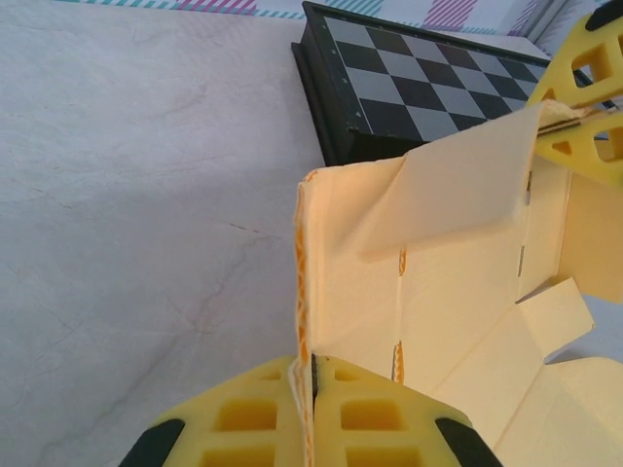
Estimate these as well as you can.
Question: Is the part of the checkered board near column 419, row 82 lost if only the left half of the frame is kept?
Answer: yes

Question: If the robot kept only the left half of the image, would the part of the paper box near column 438, row 253 still be visible?
Answer: no

